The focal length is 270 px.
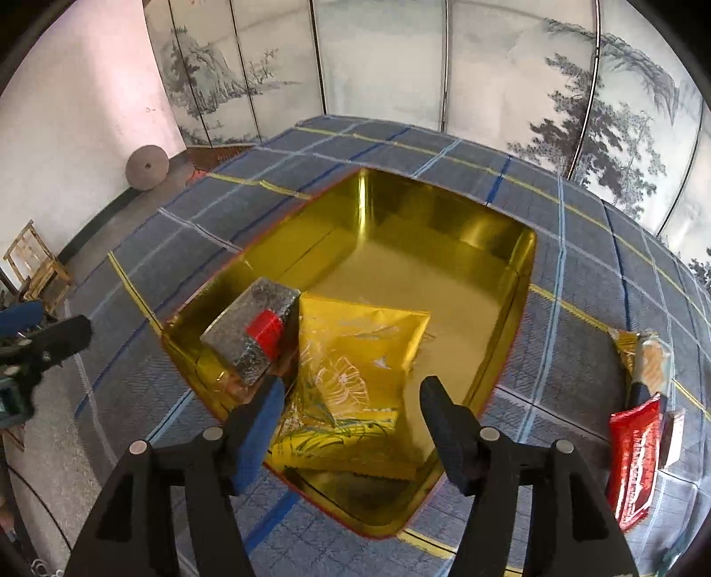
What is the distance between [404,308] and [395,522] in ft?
0.486

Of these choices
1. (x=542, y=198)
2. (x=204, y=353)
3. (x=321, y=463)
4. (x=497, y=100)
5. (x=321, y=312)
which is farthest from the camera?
(x=497, y=100)

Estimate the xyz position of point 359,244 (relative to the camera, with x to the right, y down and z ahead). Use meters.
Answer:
(0.008, -0.058, 0.246)

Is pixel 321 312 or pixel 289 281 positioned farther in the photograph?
pixel 289 281

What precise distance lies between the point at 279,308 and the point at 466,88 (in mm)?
981

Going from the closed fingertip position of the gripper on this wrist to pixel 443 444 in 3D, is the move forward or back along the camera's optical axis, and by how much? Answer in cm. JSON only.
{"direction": "back", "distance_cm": 4.9}

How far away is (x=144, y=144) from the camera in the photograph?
1.743 metres

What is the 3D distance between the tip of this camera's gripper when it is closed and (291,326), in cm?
5.1

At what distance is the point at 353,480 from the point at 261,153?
0.501 meters

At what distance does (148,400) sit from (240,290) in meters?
0.120

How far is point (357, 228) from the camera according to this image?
0.260 metres

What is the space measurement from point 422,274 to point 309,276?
0.094m

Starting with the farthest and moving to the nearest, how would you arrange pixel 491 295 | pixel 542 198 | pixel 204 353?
1. pixel 542 198
2. pixel 491 295
3. pixel 204 353

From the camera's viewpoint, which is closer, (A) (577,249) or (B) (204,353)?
(B) (204,353)

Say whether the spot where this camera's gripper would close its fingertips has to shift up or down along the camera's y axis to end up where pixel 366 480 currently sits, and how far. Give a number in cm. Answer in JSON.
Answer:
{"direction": "down", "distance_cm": 6.2}

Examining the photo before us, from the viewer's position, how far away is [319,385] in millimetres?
127

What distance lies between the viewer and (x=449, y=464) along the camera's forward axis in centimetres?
7.2

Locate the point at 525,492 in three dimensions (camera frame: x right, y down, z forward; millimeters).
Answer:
(109, 116, 114)

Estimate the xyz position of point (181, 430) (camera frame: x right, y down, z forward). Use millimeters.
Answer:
(-119, 87, 152)

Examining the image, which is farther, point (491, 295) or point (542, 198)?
point (542, 198)

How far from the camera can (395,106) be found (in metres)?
0.819

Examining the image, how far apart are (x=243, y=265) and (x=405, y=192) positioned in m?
0.161

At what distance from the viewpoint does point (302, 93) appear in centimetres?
91.1

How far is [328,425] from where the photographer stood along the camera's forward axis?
0.118 m

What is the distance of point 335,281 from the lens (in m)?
0.221

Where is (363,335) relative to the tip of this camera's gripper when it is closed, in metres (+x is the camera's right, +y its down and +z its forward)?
(0.006, -0.022, 0.012)

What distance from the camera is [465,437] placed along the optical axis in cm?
7.2
